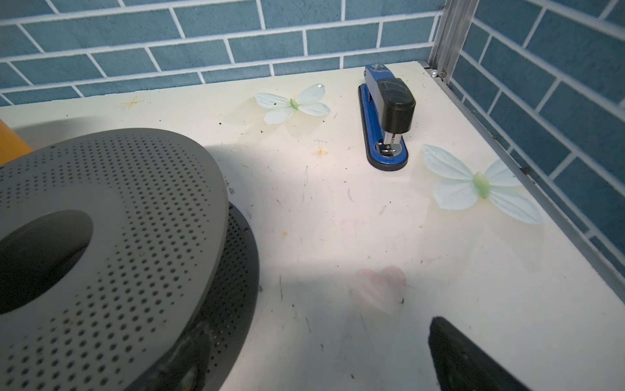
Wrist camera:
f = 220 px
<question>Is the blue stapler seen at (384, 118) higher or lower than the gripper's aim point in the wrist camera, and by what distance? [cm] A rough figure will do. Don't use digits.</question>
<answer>up by six centimetres</answer>
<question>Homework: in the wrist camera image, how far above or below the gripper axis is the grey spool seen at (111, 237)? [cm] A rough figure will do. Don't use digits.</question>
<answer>up by two centimetres</answer>
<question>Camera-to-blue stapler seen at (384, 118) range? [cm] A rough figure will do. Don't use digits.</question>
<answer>twenty centimetres</answer>
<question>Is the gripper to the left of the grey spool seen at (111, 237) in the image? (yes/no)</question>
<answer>no</answer>
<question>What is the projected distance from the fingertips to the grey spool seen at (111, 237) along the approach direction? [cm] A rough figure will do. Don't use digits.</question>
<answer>four centimetres</answer>
